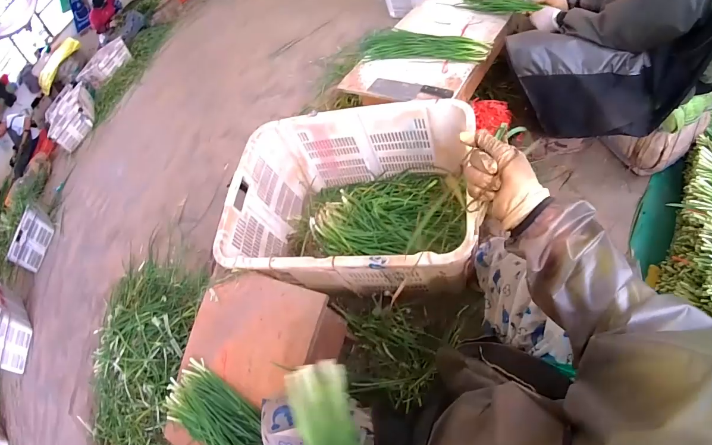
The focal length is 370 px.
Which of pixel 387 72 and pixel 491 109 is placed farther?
pixel 387 72

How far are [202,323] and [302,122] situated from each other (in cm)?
64.1

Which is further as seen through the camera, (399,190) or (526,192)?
(399,190)

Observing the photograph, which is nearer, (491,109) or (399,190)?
(491,109)

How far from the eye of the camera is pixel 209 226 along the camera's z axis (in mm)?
1517

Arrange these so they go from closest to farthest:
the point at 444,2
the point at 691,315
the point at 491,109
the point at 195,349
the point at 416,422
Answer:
the point at 691,315 < the point at 416,422 < the point at 195,349 < the point at 491,109 < the point at 444,2

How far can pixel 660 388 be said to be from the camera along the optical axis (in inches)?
6.60

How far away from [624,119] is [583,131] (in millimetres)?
140

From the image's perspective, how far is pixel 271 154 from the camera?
4.025ft

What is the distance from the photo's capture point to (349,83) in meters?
1.19

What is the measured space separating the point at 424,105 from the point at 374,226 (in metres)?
0.37

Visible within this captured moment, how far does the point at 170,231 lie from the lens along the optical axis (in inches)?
64.35

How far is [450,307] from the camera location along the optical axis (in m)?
1.04

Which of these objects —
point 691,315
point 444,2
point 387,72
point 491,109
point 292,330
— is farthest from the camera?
point 444,2

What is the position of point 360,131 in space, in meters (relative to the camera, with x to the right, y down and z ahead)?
(0.008, -0.277, 1.093)

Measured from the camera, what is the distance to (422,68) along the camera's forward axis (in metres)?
1.10

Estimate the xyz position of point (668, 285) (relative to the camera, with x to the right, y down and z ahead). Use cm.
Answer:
(83.9, 16.2, 71.0)

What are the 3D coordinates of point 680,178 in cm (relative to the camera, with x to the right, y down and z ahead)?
(114.3, -19.2, 92.3)

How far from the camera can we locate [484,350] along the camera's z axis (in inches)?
22.77

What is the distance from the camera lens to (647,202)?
927 millimetres

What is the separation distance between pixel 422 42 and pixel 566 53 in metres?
0.51

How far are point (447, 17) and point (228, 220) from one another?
1075 mm

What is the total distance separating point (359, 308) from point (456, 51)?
85.5 cm
